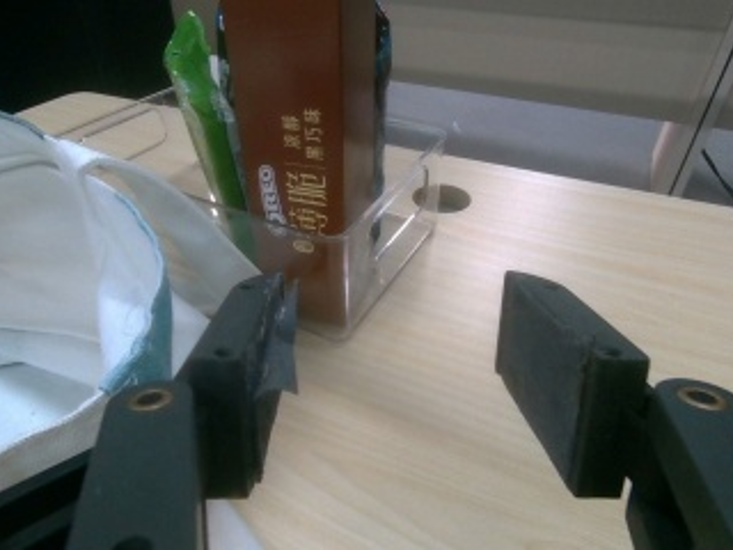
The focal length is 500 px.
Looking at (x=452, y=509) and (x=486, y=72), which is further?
(x=486, y=72)

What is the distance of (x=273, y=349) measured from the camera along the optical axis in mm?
86

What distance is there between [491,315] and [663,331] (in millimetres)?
103

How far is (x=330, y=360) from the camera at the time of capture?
0.953 ft

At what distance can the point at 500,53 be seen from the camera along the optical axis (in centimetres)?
142.0

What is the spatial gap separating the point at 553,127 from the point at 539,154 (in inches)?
10.51

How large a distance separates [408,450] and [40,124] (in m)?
0.581

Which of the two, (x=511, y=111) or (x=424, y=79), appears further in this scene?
(x=511, y=111)

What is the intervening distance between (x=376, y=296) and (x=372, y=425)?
3.72 inches

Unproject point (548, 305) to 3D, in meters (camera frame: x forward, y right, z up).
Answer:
(0.085, 0.031, -0.005)

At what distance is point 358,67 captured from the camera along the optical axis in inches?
8.86

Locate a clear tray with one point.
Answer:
(402, 246)

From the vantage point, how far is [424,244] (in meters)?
0.383

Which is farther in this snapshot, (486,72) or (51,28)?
(486,72)

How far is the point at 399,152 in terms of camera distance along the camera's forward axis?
38.0 centimetres

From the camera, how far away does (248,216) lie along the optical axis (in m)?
0.267

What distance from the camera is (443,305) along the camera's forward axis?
12.94 inches

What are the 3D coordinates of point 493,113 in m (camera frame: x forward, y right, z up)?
(2.195, 0.552, 0.704)
